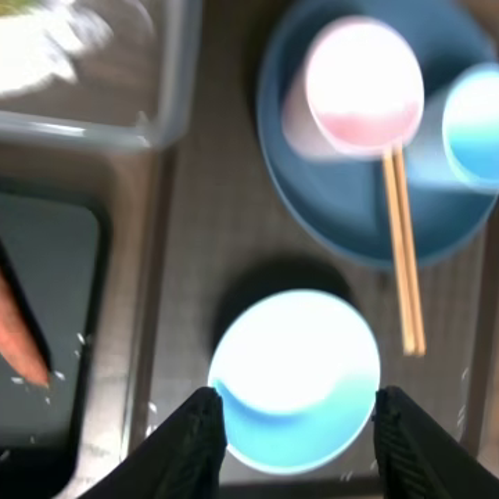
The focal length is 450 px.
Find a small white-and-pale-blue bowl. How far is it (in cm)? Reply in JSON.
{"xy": [295, 365], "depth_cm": 34.2}
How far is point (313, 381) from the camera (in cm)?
34.6
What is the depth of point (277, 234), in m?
0.335
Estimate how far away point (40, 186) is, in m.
0.283
